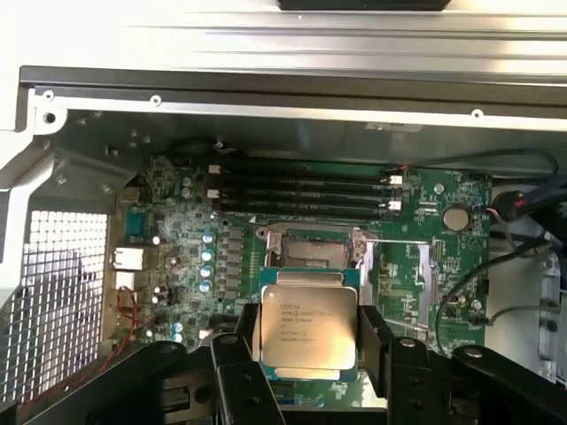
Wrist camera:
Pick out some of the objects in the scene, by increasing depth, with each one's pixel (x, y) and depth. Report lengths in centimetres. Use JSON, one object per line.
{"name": "metal CPU socket", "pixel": [302, 327], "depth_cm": 14.4}
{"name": "black cable", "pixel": [544, 155], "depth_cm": 20.8}
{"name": "black cable", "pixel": [533, 244], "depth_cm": 25.2}
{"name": "black cable", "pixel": [491, 321], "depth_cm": 26.2}
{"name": "black cable", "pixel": [554, 200], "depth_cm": 29.0}
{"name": "red wire", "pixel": [135, 321], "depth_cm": 29.6}
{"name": "green motherboard", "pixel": [212, 224], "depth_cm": 30.6}

